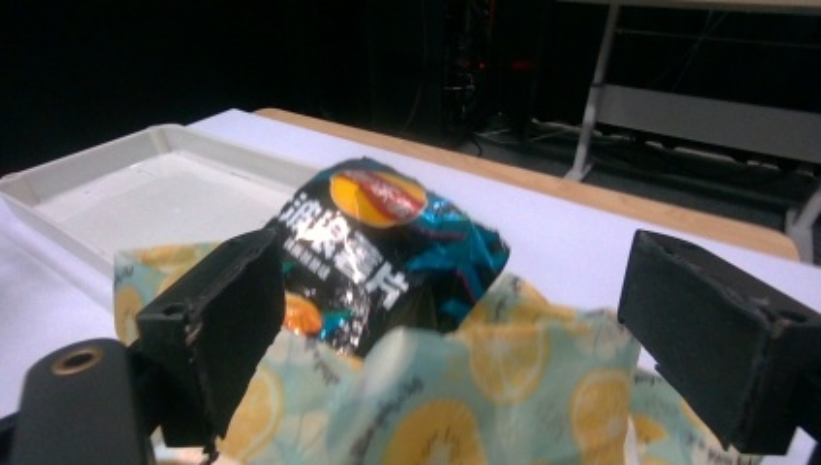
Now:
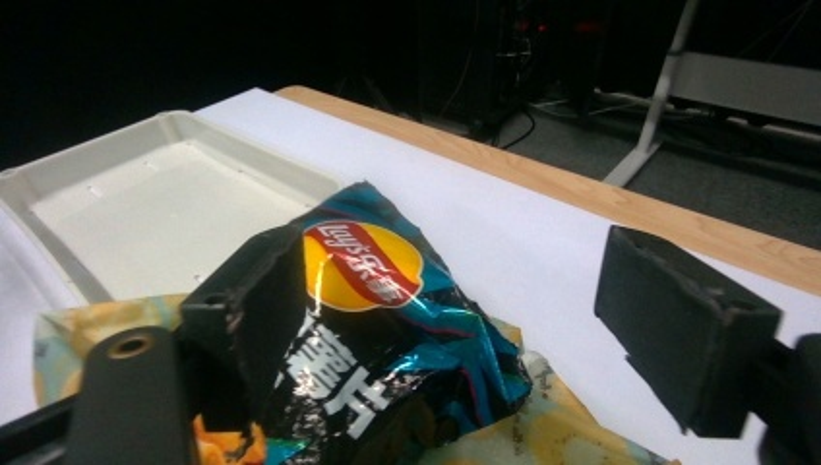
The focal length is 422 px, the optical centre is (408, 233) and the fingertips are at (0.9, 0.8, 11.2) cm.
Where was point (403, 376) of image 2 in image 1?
[416, 273]
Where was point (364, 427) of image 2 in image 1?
[393, 302]
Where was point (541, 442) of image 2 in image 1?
[516, 321]
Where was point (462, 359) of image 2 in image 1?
[456, 261]
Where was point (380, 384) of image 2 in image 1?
[401, 274]
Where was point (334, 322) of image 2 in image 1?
[366, 232]
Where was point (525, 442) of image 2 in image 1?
[506, 322]
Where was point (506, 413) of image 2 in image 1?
[492, 278]
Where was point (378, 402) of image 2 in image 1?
[401, 286]
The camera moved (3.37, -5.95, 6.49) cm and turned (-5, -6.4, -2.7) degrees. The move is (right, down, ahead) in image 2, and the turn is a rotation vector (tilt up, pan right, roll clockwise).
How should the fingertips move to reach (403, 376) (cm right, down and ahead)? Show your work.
Same point in image 1: (416, 273)
Lens distortion: small
Corrected for the turn = (416, 273) rotated by (5, 6.4, 2.7) degrees = (462, 238)
Disparity in y = 238 - 376 = -138 px
Pixels from centre = 238 - 233 = 5 px
Depth = (focal length * move down - pixels from centre * move ahead) / disparity = (422 * (-5.95) - 5 * 6.49) / (-138) = (-2510.9 - 32.45) / (-138) = -2543.35 / (-138) = 18.4 cm
Right of the camera = (x - centre x) * depth / focal length = (403 - 408) * 18.4 / 422 = -0.2 cm
Down from the camera = (y - centre y) * depth / focal length = (376 - 233) * 18.4 / 422 = 6.2 cm
From the fingertips = (right, down, depth) - fingertips = (-0.2, 6.2, 18.4) - (0.9, 0.8, 11.2) = (-1.1, 5.4, 7.2) cm
Between the fingers? no
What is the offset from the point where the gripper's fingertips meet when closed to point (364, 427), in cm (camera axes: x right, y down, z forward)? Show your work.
Same point in image 1: (393, 302)
Lens distortion: small
Corrected for the turn = (393, 302) rotated by (5, 6.4, 2.7) degrees = (438, 265)
Disparity in y = 265 - 427 = -162 px
Pixels from centre = 265 - 233 = 32 px
Depth = (focal length * move down - pixels from centre * move ahead) / disparity = (422 * (-5.95) - 32 * 6.49) / (-162) = (-2510.9 - 207.68) / (-162) = -2718.58 / (-162) = 16.8 cm
Right of the camera = (x - centre x) * depth / focal length = (364 - 408) * 16.8 / 422 = -1.8 cm
Down from the camera = (y - centre y) * depth / focal length = (427 - 233) * 16.8 / 422 = 7.7 cm
From the fingertips = (right, down, depth) - fingertips = (-1.8, 7.7, 16.8) - (0.9, 0.8, 11.2) = (-2.7, 6.9, 5.6) cm
Between the fingers? no
